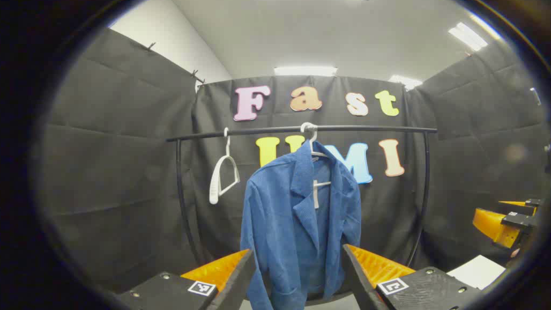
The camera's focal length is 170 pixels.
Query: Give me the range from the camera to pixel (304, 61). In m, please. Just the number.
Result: 2.36
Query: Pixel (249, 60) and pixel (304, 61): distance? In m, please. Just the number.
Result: 0.87
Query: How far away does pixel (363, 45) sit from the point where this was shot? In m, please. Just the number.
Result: 1.73
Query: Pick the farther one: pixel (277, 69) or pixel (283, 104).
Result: pixel (277, 69)
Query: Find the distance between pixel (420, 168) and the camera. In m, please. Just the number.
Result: 0.80
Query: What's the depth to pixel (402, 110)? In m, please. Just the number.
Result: 0.93
